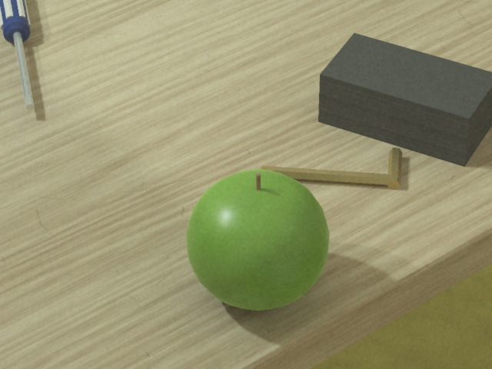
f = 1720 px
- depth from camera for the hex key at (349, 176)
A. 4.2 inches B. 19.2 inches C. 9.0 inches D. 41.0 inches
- D. 41.0 inches
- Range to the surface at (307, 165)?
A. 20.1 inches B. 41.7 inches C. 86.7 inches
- B. 41.7 inches
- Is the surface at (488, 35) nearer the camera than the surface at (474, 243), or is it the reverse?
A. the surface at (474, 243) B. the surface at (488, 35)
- A. the surface at (474, 243)
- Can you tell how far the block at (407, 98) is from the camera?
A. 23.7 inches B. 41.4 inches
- B. 41.4 inches
